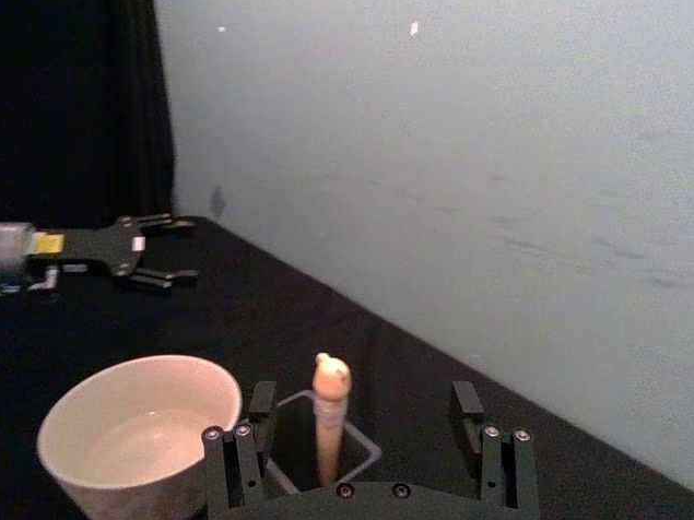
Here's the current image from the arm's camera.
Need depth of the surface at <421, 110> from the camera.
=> 0.49 meters
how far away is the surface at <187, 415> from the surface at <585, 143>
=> 0.41 meters
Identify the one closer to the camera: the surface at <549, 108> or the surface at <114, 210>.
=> The surface at <549, 108>
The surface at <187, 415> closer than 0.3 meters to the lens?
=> No
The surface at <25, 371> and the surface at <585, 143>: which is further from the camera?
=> The surface at <25, 371>
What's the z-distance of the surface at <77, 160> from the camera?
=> 0.92 meters
